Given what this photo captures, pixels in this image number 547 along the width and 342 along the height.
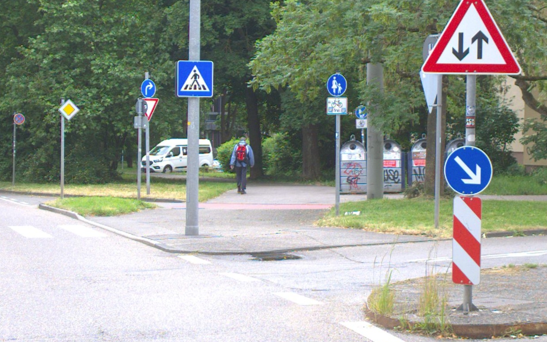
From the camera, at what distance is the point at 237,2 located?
6300 centimetres

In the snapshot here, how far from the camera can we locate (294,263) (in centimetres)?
2144

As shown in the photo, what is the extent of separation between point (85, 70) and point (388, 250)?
37844 millimetres

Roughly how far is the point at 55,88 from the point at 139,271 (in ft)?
134

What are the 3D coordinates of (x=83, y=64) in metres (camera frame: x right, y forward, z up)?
(-7.61, 61.22, 4.26)

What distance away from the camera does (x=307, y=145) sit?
72057 millimetres

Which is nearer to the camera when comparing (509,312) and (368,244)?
(509,312)

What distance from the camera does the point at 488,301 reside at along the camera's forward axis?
48.0ft

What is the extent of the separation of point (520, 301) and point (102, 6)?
46561 mm

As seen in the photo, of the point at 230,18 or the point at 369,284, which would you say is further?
the point at 230,18

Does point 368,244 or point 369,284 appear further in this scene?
point 368,244

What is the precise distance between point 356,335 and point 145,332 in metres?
1.79

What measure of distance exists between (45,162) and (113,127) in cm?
363

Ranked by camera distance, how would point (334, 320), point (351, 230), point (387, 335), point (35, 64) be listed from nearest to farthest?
point (387, 335)
point (334, 320)
point (351, 230)
point (35, 64)

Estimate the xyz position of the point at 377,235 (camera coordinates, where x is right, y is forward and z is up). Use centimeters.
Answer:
(172, 2548, -107)

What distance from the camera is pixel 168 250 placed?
2350 centimetres

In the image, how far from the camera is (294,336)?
12.7 metres

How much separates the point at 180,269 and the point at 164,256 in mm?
2175

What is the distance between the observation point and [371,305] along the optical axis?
15201mm

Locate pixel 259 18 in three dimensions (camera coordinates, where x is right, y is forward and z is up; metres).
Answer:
(-0.54, 58.21, 5.74)

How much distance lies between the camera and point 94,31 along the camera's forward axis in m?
59.6

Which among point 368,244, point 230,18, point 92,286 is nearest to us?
point 92,286

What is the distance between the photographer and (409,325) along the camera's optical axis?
503 inches
